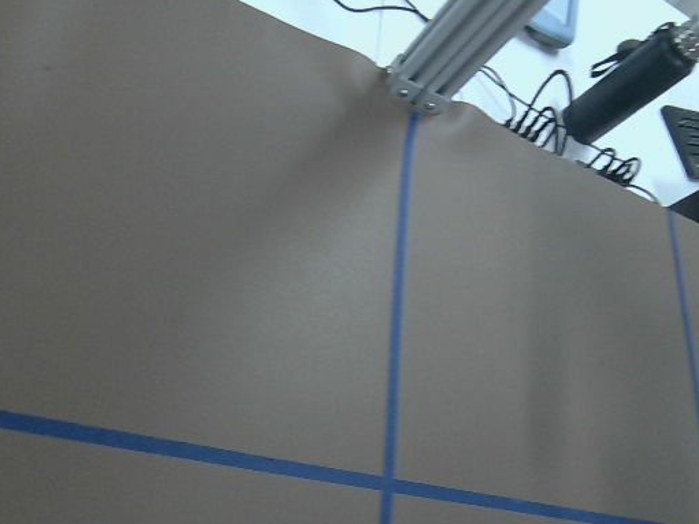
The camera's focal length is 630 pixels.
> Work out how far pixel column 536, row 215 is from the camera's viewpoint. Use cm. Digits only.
70.9
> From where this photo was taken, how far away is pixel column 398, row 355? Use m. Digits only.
0.534
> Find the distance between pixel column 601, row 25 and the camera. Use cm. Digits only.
119.0
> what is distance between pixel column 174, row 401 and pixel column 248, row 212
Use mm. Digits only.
163
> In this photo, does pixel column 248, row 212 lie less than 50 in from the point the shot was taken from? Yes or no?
yes
